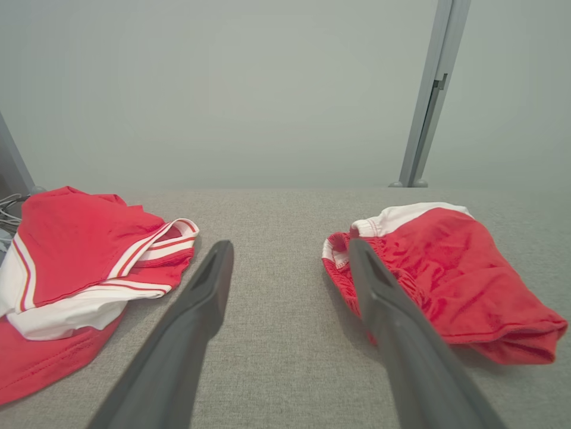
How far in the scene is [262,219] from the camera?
0.389 m

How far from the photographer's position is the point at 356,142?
73.4 cm

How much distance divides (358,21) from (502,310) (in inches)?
24.37

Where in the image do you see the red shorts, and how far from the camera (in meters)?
(451, 280), 0.214 meters

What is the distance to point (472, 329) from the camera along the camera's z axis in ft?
0.604

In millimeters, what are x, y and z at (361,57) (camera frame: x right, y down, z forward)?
(164, -339, 635)

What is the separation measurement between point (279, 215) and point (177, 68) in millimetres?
462

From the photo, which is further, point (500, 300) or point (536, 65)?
point (536, 65)

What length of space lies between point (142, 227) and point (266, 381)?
217 mm

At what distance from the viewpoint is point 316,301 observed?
0.861 feet

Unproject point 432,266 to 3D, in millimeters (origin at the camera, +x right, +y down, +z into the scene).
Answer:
(122, 43, 235)

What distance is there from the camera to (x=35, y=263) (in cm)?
28.5

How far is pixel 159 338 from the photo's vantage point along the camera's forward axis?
6.6 cm

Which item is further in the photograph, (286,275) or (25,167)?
(25,167)

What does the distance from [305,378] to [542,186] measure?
949mm

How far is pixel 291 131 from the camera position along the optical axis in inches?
28.33

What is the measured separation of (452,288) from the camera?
0.677 feet

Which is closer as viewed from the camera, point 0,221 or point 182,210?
point 182,210
